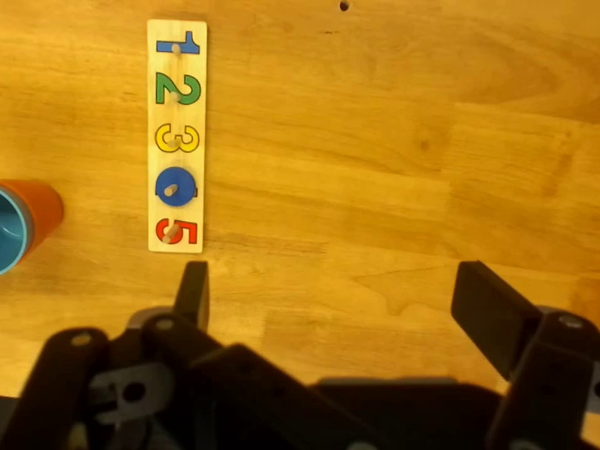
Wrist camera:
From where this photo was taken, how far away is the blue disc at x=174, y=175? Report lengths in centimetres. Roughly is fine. Roughly 44 cm.
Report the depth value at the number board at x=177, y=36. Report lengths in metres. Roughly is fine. The camera is 0.42 m from the number board at x=177, y=36.
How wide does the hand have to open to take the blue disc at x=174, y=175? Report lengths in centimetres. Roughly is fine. Approximately 4 cm.
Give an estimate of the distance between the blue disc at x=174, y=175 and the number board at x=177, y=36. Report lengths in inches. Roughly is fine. Approximately 5 in.
